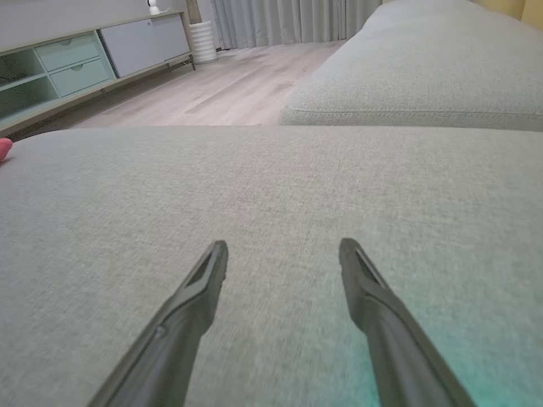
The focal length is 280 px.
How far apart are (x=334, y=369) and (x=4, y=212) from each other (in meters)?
0.28

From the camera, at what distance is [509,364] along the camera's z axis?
0.08 meters

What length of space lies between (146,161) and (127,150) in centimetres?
5.6

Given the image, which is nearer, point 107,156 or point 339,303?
point 339,303

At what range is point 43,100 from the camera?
180.3cm

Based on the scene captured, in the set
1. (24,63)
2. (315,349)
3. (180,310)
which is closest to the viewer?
(180,310)

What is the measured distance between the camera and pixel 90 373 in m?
0.10

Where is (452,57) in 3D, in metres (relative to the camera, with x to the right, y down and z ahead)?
(0.305, -0.246, 0.473)

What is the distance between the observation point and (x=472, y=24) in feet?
2.35

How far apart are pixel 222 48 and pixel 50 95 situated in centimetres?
246.1

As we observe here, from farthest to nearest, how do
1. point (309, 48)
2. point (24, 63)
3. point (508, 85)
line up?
point (309, 48) > point (24, 63) > point (508, 85)

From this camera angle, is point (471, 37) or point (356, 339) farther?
point (471, 37)

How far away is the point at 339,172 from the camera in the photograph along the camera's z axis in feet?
0.63

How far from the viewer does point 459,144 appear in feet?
0.70

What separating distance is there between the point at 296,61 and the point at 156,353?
8.976ft

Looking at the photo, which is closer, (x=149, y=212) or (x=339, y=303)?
(x=339, y=303)

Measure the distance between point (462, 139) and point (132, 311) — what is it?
258mm

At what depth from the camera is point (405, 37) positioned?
66.2 centimetres

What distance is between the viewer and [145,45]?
228.2 centimetres

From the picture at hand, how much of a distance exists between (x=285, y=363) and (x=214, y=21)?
4216mm

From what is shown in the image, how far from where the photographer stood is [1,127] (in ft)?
5.03

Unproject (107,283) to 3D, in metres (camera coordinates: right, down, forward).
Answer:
(-0.084, 0.041, 0.141)

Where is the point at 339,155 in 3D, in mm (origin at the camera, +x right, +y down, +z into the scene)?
(52, -37, 216)
